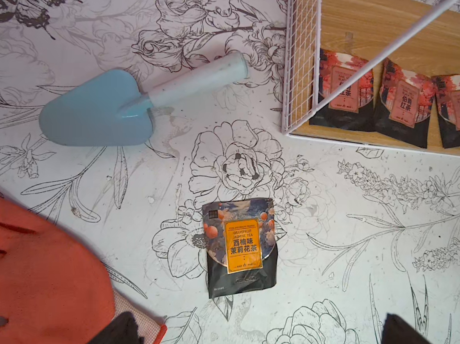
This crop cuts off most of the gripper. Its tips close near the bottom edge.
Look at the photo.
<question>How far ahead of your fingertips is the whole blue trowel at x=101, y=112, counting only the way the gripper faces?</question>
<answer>About 19.5 centimeters</answer>
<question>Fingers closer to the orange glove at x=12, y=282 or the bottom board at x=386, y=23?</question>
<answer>The orange glove</answer>
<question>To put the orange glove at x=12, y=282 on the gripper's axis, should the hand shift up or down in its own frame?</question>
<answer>Down</answer>
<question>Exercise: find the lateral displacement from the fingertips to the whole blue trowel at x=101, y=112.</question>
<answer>15.5 centimeters left</answer>
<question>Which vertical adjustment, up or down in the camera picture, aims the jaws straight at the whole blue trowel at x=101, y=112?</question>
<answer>Up</answer>
